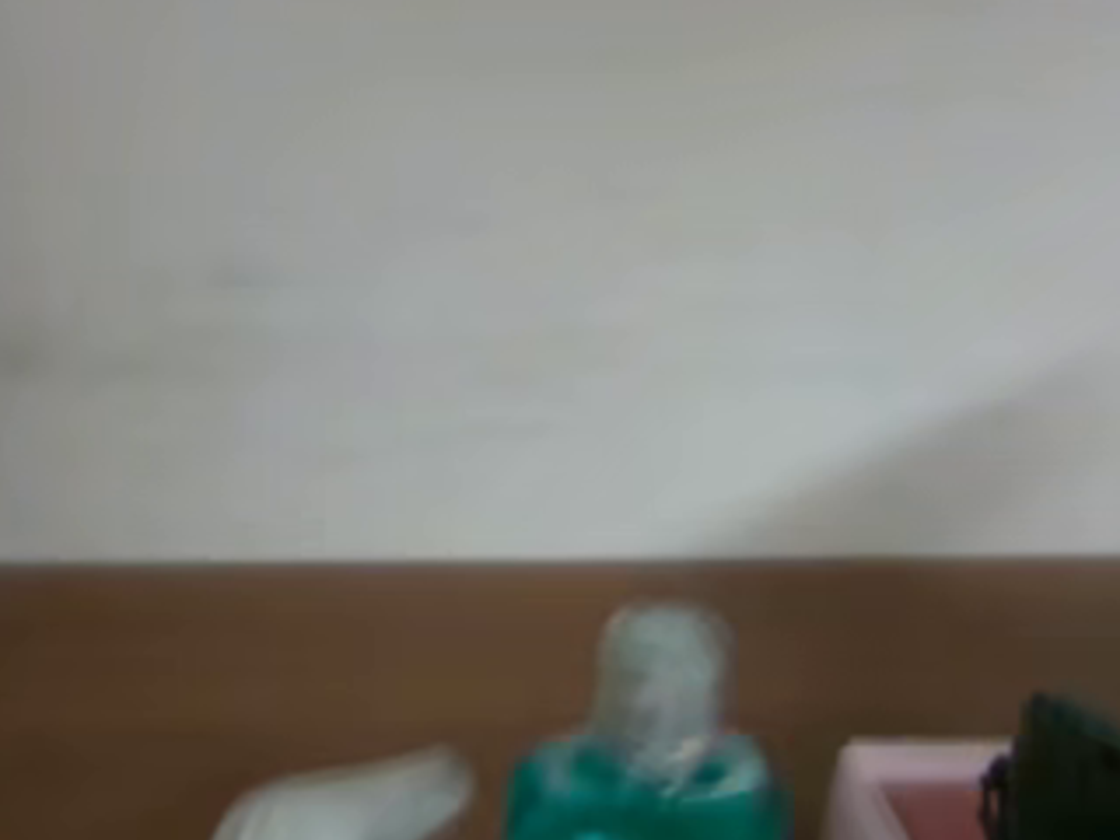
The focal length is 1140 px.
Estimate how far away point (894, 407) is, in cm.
66.4
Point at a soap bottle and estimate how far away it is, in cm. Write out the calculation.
Location: (649, 806)
Opposite edges: (512, 796), (778, 796)
Apparent span = 778 - 512 = 266 px
Real span ~ 7.2 cm
Distance from the camera = focal length * real span / apparent span = 1140 * 7.2 / 266 = 30.9 cm
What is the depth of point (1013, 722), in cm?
55.2
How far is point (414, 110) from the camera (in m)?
0.581
